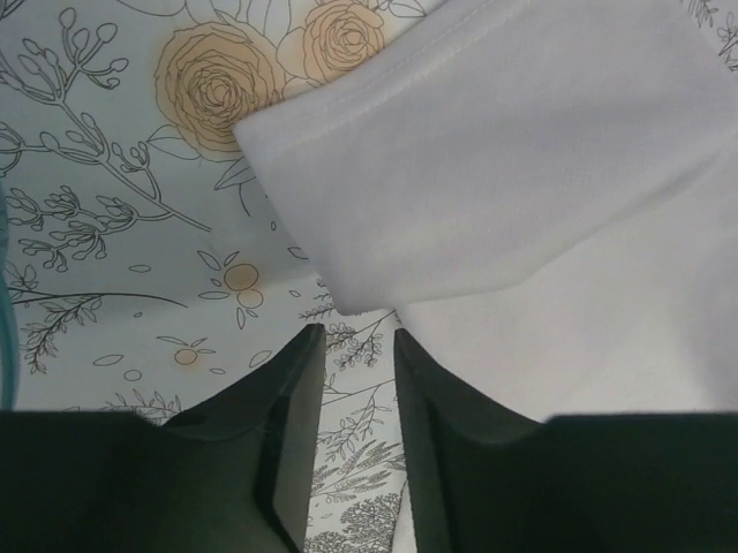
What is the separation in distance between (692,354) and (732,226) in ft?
0.257

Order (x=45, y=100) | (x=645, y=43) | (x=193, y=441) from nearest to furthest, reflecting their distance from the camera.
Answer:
1. (x=193, y=441)
2. (x=45, y=100)
3. (x=645, y=43)

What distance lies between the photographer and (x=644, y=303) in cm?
22.1

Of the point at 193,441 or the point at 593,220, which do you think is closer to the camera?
the point at 193,441

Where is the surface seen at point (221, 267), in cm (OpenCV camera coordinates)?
(-5.1, -0.5, 16.8)

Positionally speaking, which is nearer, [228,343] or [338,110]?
[338,110]

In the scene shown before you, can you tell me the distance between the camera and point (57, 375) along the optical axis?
0.173 meters

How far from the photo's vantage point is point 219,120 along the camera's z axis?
0.144 metres

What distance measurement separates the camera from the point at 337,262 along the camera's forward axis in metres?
0.157

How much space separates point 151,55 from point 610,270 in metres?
0.201

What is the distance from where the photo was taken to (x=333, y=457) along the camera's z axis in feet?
0.750

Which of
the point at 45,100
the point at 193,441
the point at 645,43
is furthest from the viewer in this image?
the point at 645,43

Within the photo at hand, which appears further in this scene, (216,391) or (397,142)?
(216,391)

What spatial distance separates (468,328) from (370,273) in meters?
0.068

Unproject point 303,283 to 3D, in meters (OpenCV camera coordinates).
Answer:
(-0.022, 0.001, 0.178)

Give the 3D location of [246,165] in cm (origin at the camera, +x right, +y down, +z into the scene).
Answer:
(-3.8, -3.9, 15.2)

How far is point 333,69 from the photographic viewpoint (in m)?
0.144

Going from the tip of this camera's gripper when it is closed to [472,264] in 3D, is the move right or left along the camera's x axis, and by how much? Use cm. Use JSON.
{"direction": "right", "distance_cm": 4.3}

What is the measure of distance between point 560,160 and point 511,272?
1.77 inches

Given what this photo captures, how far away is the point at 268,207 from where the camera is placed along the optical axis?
0.528 feet

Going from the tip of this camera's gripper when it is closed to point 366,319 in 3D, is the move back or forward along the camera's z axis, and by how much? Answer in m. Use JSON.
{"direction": "forward", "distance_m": 0.043}

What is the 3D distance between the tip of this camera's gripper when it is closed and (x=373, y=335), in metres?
0.049

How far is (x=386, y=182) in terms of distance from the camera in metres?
0.153

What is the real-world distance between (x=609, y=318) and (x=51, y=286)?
240 mm

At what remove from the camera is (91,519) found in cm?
3.1

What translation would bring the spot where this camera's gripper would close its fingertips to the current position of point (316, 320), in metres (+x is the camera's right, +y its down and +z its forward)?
(-0.017, -0.001, 0.038)

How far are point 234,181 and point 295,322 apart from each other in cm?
6.2
